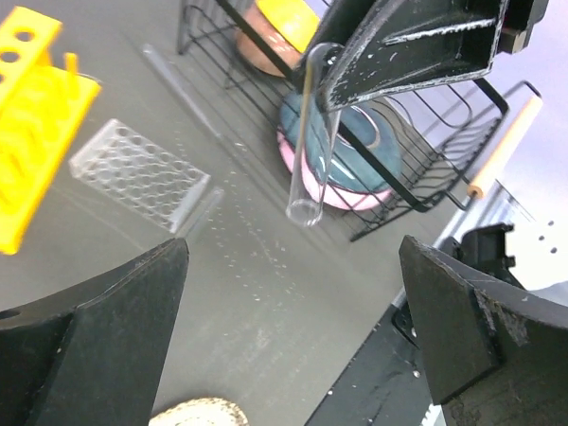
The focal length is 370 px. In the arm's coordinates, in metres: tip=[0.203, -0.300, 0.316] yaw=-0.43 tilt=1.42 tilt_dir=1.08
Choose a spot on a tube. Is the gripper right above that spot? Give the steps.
Tube: pixel (319, 123)
Going straight down, the gripper lands at: (184, 351)
Error right in the image ≈ 0.010 m
Error up in the image ≈ 0.062 m
Image right, in the arm's axes = (cos(yaw), sin(yaw)) = (cos(-0.43), sin(-0.43)) = (0.909, -0.417)
Image up, in the arm's axes = (-sin(yaw), cos(yaw)) = (0.417, 0.909)
Move = error right * image right + error up * image up = 0.010 * (0.909, -0.417) + 0.062 * (0.417, 0.909) = (0.035, 0.052) m
Goal = tip + move = (0.203, -0.300) + (0.035, 0.052) = (0.238, -0.248) m
Length of the move = sqrt(0.035^2 + 0.052^2) = 0.063 m
Lined up (within 0.02 m)? 0.063 >= 0.02, so no
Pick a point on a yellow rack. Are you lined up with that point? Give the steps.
Yellow rack: pixel (35, 101)
Going straight down, the gripper lands at: (184, 351)
Error right in the image ≈ -0.214 m
Error up in the image ≈ 0.254 m
Image right, in the arm's axes = (cos(yaw), sin(yaw)) = (cos(-0.43), sin(-0.43)) = (0.909, -0.417)
Image up, in the arm's axes = (-sin(yaw), cos(yaw)) = (0.417, 0.909)
Move = error right * image right + error up * image up = -0.214 * (0.909, -0.417) + 0.254 * (0.417, 0.909) = (-0.089, 0.320) m
Goal = tip + move = (0.203, -0.300) + (-0.089, 0.320) = (0.114, 0.020) m
Length of the move = sqrt((-0.089)^2 + 0.320^2) = 0.332 m
Lined up (within 0.02 m)? 0.332 >= 0.02, so no
